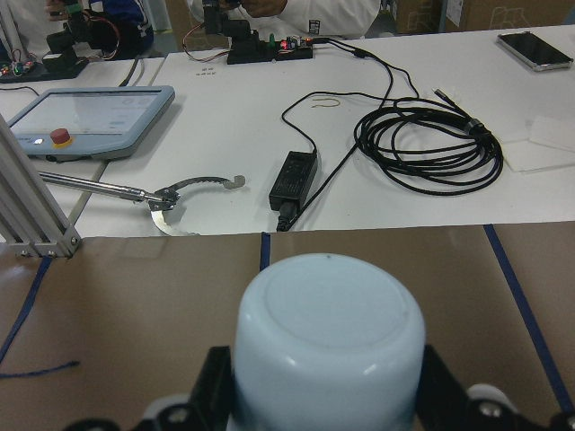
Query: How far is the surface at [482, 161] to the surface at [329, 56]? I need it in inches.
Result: The distance is about 18.2 inches.
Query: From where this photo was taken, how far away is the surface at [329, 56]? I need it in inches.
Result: Maybe 37.0 inches.
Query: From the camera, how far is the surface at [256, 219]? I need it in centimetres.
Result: Somewhere near 58.9 centimetres.
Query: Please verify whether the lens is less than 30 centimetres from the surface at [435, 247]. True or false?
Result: false
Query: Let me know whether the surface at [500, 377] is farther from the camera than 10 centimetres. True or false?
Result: true
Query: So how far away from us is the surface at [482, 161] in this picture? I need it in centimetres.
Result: About 62.5 centimetres from the camera.
